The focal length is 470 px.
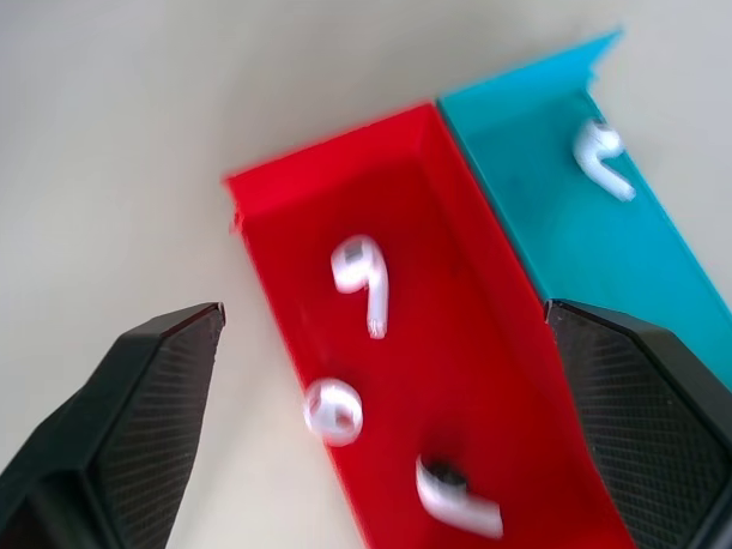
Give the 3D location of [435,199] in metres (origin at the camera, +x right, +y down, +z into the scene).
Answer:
(0.042, -0.046, 0.289)

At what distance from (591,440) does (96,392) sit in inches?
3.26

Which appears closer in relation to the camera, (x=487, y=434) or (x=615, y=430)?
(x=615, y=430)

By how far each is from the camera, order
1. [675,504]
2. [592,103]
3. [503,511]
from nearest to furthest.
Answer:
[675,504] < [503,511] < [592,103]

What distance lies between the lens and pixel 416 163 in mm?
294

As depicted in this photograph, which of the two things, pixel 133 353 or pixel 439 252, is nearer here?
pixel 133 353

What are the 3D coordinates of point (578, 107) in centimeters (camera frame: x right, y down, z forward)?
(14.5, -11.4, 32.2)

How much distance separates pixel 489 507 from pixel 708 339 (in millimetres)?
174

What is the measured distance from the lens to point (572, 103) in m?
0.322

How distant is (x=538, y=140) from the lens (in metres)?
0.314

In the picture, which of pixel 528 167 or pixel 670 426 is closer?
pixel 670 426

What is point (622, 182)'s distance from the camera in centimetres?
29.9

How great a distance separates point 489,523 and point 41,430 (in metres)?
0.223

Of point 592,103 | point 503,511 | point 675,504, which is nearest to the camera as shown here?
point 675,504

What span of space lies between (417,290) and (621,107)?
198 millimetres

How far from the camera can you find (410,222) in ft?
0.936

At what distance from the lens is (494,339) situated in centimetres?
27.1

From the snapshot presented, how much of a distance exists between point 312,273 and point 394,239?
53mm

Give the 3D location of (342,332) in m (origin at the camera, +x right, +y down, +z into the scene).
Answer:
(-0.014, 0.032, 0.266)

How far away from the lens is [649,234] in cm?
30.4

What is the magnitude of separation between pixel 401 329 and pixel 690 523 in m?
0.209

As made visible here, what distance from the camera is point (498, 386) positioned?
0.263 meters

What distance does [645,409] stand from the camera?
0.230 ft
